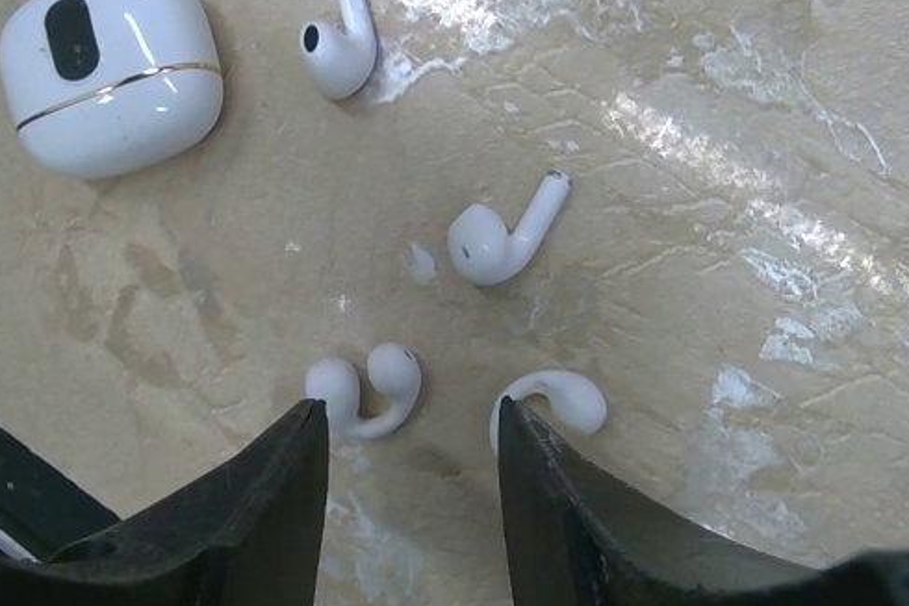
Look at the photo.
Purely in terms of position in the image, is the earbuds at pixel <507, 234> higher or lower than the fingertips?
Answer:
The earbuds at pixel <507, 234> is higher in the image.
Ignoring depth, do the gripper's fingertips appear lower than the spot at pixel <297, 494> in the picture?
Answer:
No.
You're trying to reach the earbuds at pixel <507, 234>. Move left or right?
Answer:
That's right.
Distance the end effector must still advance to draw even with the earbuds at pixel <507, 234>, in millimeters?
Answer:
Approx. 37 millimeters.
